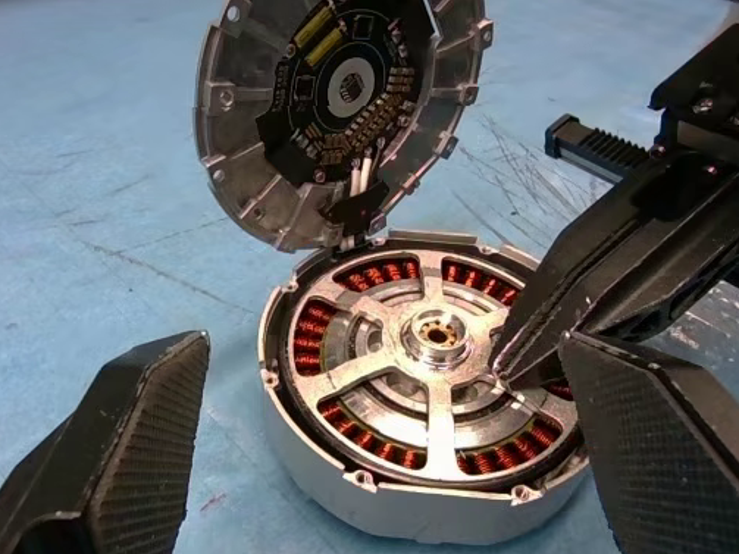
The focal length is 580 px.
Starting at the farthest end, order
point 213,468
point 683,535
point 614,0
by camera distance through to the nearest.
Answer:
point 614,0, point 213,468, point 683,535

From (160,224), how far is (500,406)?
0.487 ft

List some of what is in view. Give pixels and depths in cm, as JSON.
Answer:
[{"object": "lid", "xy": [338, 87], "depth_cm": 14.5}, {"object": "spoked rotor", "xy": [434, 400], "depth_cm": 13.6}, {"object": "motor housing", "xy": [359, 493], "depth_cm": 12.1}]

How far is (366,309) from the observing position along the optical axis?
155 mm

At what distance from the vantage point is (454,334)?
0.150 metres

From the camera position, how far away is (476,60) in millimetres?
164

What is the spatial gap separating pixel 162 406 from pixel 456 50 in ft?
0.404

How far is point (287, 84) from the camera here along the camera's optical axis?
0.133 m

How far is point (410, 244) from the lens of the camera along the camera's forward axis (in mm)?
176

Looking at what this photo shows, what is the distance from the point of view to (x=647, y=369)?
83 millimetres

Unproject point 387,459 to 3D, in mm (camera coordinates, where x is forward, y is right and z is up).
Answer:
(126, 4, -40)

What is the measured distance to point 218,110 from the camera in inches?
4.72

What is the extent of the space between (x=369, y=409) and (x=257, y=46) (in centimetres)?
8.3

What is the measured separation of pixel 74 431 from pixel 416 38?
12.4 cm

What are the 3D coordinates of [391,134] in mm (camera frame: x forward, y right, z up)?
(164, 6, 39)

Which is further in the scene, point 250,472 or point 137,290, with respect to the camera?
point 137,290

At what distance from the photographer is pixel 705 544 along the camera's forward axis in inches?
2.63

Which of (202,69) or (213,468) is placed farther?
(213,468)
